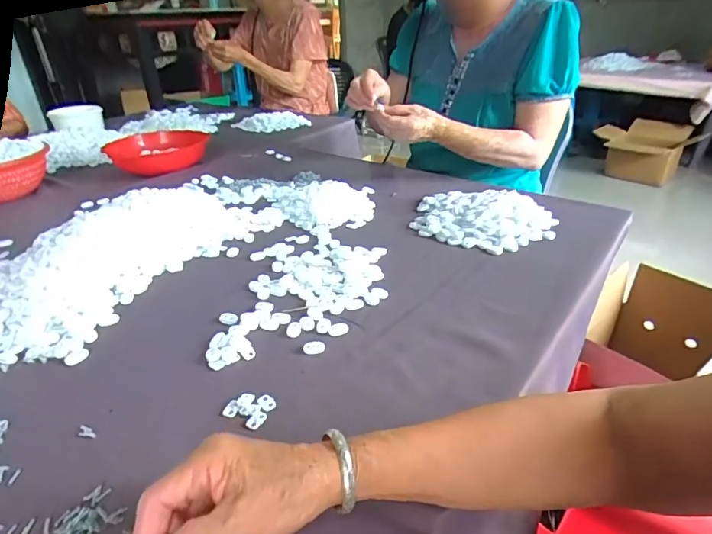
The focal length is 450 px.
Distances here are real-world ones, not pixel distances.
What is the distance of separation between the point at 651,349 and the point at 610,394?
3.077 ft

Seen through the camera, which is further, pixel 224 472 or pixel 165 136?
pixel 165 136

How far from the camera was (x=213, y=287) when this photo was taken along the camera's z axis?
1.988 ft

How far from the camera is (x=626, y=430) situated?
0.303 meters

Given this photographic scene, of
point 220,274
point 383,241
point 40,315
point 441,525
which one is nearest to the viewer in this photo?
point 441,525

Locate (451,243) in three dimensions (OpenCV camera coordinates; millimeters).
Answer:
(147, -36, 688)

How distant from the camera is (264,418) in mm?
403

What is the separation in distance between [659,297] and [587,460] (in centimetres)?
96.3

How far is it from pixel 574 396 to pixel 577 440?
4.1 cm

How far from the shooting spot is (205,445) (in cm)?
28.6

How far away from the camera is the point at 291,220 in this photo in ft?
2.573

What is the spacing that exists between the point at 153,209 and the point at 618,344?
1.115 meters

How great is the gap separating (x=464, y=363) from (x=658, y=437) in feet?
0.606

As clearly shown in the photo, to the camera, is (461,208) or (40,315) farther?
(461,208)

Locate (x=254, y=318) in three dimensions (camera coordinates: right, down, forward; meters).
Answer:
(-0.119, 0.060, 0.522)

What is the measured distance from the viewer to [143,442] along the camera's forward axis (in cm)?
38.6

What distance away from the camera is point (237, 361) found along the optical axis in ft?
1.528

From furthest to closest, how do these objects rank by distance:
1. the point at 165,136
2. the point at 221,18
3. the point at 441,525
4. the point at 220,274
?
1. the point at 221,18
2. the point at 165,136
3. the point at 220,274
4. the point at 441,525

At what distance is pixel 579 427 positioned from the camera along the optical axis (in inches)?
12.34

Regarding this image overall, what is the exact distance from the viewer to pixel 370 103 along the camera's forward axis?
812 millimetres

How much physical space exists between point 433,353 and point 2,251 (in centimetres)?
68.7

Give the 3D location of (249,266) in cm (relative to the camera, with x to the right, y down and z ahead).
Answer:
(-15.4, -0.1, 64.5)
